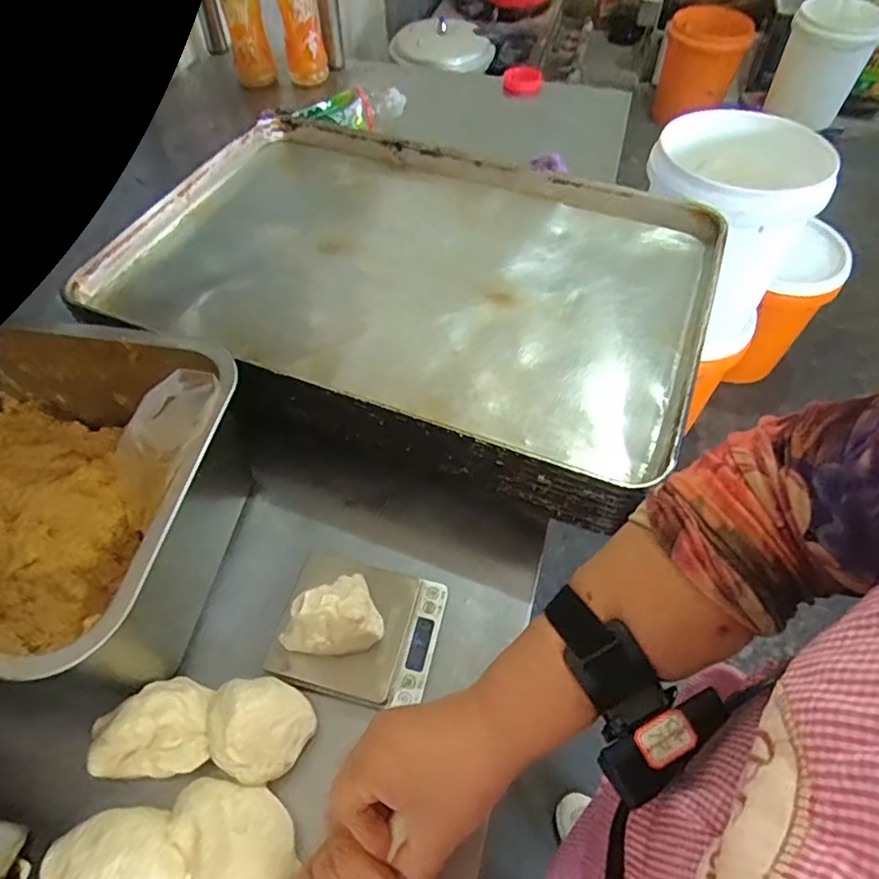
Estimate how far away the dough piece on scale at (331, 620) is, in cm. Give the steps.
Opposite edges: (279, 634), (383, 634)
True size ~ 7.9 cm
Apparent size = 383 - 279 = 104 px
Focal length ~ 600 px
Distance = focal length * true size / apparent size = 600 * 7.9 / 104 = 45.6 cm
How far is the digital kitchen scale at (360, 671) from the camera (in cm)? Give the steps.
Opposite edges: (283, 613), (434, 652)
True size ~ 12.4 cm
Apparent size = sqrt((434 - 283)**2 + (652 - 613)**2) = 156 px
Distance = focal length * true size / apparent size = 600 * 12.4 / 156 = 47.7 cm
